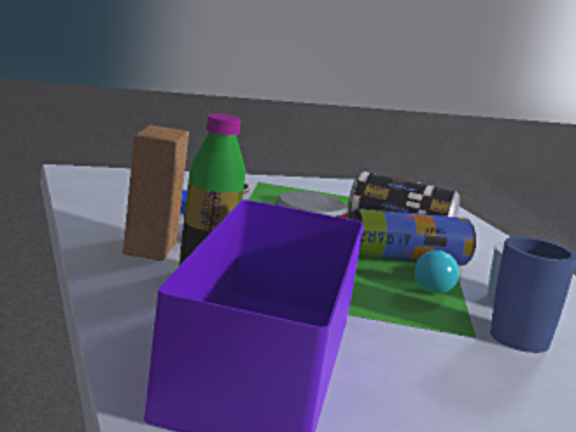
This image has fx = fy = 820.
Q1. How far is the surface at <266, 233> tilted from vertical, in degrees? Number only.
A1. 0

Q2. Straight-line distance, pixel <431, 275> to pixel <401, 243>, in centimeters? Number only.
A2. 7.9

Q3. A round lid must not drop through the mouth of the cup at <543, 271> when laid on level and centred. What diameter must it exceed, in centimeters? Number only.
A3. 5.1

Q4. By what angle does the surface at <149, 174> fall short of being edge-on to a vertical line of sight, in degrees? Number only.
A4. 0

